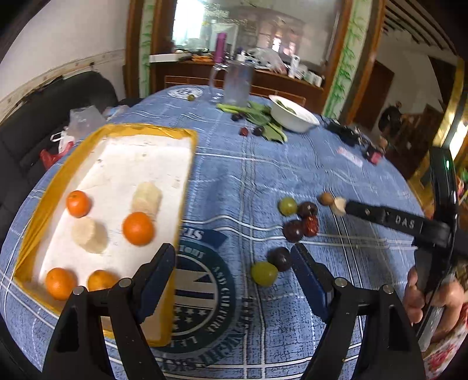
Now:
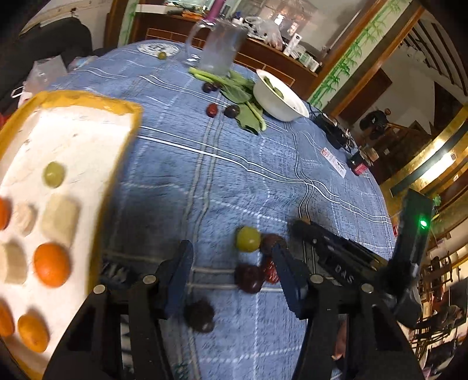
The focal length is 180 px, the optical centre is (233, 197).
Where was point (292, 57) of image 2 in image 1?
[298, 78]
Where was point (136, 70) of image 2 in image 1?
[175, 110]
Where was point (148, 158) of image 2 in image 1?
[207, 165]
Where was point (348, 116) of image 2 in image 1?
[364, 121]
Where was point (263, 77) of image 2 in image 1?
[276, 100]
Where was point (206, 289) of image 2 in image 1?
[263, 241]
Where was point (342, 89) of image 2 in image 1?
[349, 96]
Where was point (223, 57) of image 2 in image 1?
[241, 91]
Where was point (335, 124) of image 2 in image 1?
[345, 126]
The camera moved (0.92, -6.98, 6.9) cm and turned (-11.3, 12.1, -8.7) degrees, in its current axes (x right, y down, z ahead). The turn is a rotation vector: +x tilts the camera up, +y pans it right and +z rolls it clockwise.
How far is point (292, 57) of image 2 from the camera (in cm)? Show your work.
In image 1: (298, 78)
Lens distortion: too large to triangulate
Depth ≈ 79.2 cm
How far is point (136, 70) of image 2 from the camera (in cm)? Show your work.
In image 1: (175, 110)
Lens distortion: too large to triangulate
Depth ≈ 26.3 cm
